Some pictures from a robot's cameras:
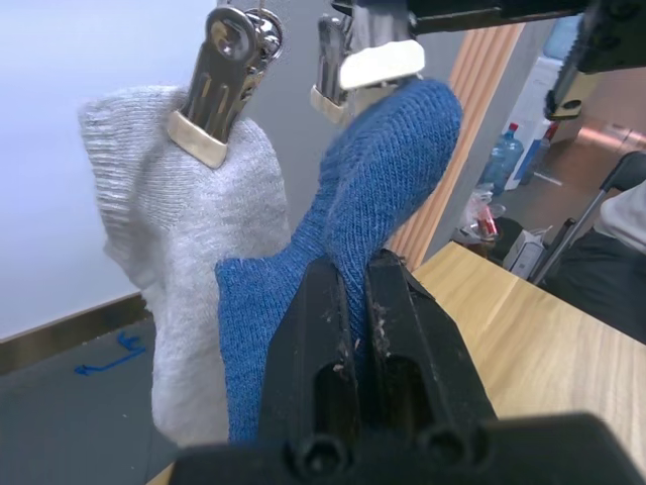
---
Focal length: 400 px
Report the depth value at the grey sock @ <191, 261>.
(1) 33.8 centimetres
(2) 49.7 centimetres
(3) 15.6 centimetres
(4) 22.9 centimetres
(3) 15.6 centimetres
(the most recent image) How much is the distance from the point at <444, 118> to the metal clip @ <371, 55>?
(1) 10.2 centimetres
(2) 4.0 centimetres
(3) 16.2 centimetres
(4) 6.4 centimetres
(2) 4.0 centimetres
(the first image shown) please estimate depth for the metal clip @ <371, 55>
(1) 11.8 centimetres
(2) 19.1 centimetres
(1) 11.8 centimetres
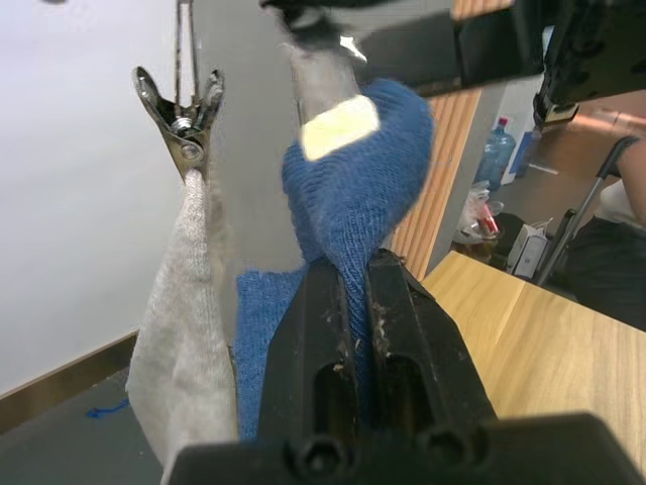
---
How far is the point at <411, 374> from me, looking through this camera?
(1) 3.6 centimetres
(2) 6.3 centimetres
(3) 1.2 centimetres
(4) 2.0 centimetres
(2) 6.3 centimetres
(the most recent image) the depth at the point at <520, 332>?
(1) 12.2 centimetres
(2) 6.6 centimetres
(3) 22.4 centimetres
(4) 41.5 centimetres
(4) 41.5 centimetres
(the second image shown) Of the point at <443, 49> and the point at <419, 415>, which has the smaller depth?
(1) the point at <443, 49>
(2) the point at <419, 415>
(2) the point at <419, 415>
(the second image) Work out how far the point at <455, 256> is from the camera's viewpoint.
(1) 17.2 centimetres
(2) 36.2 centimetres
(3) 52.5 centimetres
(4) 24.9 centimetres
(3) 52.5 centimetres
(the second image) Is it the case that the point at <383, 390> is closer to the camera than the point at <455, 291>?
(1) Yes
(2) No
(1) Yes
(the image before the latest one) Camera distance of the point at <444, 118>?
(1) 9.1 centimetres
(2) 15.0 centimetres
(1) 9.1 centimetres
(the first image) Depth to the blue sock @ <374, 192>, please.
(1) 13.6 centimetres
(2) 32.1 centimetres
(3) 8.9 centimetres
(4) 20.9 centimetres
(3) 8.9 centimetres
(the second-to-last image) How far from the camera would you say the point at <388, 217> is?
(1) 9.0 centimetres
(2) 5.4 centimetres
(1) 9.0 centimetres
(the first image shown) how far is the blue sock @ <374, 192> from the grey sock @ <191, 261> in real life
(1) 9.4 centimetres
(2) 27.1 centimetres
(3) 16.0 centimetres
(1) 9.4 centimetres
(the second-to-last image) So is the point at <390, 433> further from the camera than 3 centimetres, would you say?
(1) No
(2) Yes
(2) Yes
